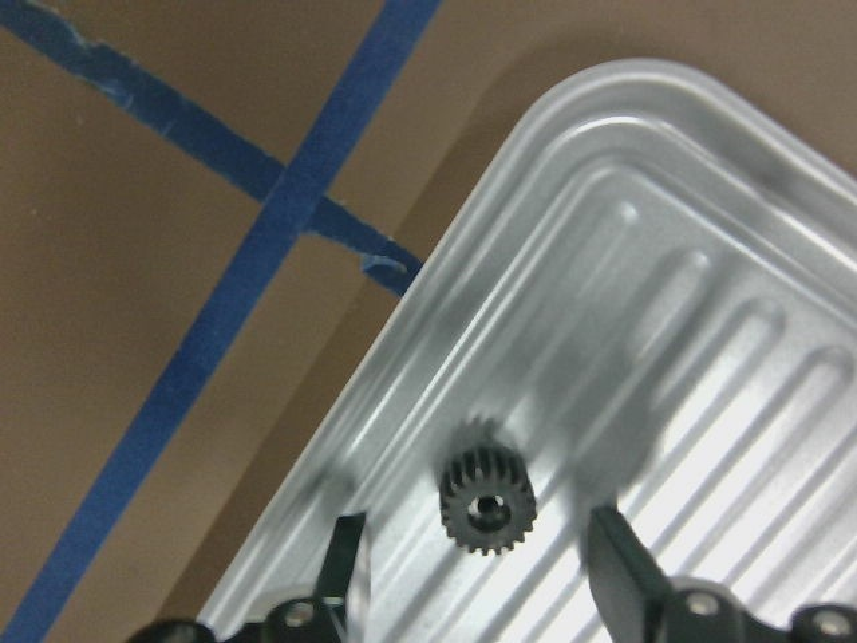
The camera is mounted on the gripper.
- Which side of the frame, left or right, is free of the ribbed metal tray at [635, 298]?
[1] left
[2] right
- [1]
- Suppose I mirror this picture across its vertical axis. Would the ribbed metal tray at [635, 298] then appear on the right or left?
[1] right
[2] left
- [2]
